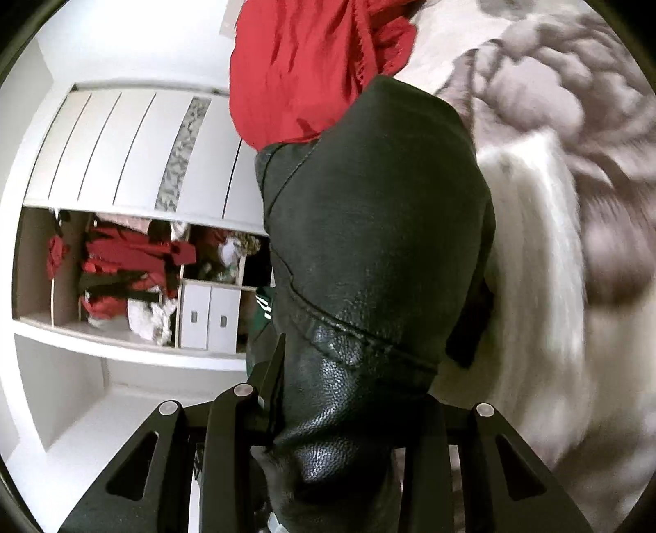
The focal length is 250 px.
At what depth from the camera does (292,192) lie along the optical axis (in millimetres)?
94

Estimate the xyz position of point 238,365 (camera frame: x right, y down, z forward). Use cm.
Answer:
(-61.5, 60.7, 164.3)

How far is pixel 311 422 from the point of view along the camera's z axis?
0.210ft

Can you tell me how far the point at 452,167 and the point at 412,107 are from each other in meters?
0.030

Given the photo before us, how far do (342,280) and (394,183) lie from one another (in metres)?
0.034

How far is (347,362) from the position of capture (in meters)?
0.065

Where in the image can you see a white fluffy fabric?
(533,246)

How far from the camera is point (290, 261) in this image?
9.0cm

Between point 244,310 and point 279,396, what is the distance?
5.744 ft

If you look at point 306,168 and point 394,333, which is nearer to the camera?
point 394,333

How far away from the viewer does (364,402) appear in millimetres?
64

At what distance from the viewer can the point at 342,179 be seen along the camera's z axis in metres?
0.079

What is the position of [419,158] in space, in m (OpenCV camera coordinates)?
(0.031, -0.041, 0.074)

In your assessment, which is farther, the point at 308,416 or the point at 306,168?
the point at 306,168

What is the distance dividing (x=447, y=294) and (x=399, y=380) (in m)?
0.030

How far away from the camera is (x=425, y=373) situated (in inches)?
2.78

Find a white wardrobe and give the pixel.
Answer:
(135, 152)

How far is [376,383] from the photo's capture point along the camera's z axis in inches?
2.55
